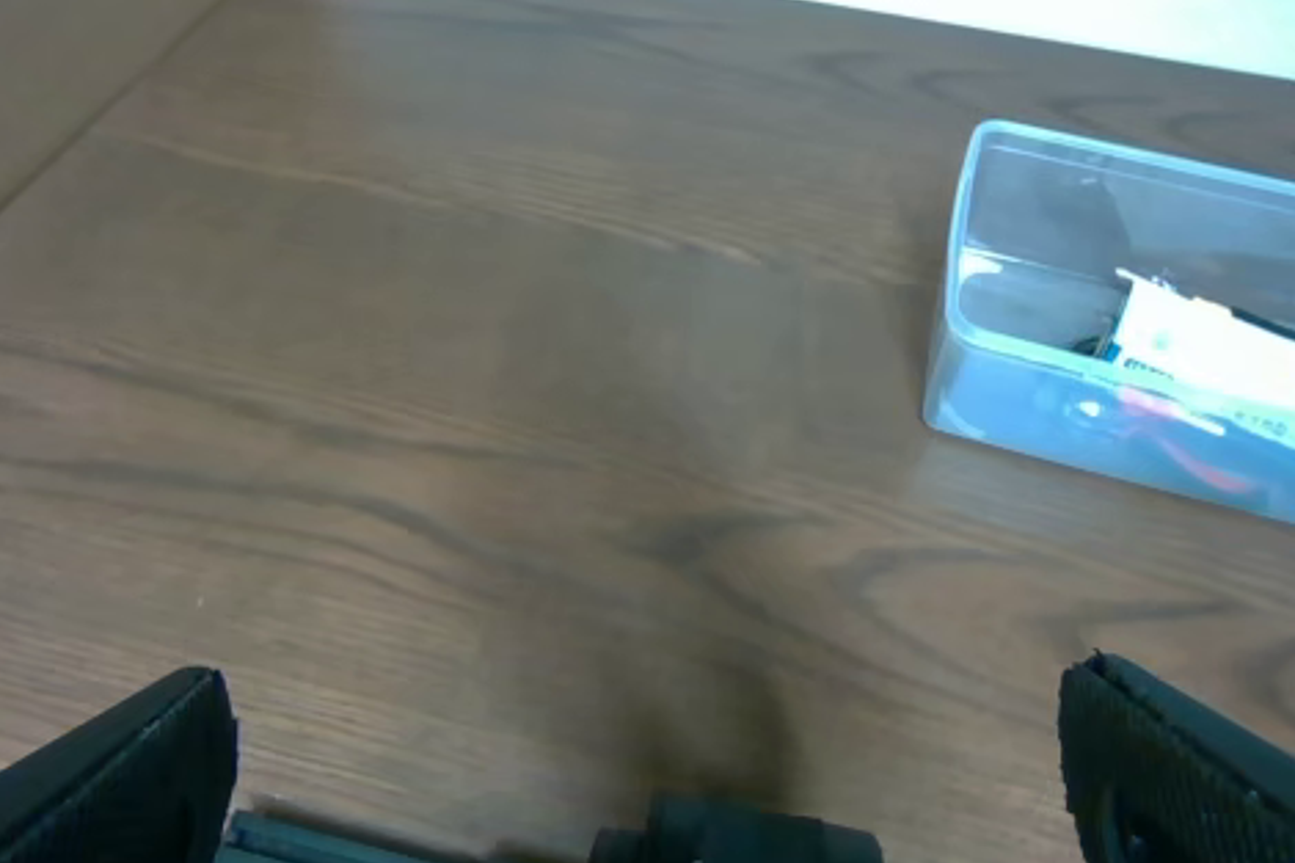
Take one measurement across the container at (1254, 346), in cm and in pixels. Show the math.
Actual size: about 19.5 cm
Opposite edges: (1221, 504), (1290, 183)
Size in the image = sqrt((1290 - 1221)^2 + (504 - 183)^2) = 328 px
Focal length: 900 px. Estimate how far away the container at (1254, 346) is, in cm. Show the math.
Distance from the camera = focal length * actual size / size in the image = 900 * 19.5 / 328 = 53.5 cm
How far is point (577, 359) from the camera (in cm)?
54.4
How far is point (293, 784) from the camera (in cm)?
39.3
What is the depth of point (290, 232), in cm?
60.1
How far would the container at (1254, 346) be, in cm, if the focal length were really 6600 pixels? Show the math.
Distance from the camera = focal length * actual size / size in the image = 6600 * 19.5 / 328 = 392.4 cm
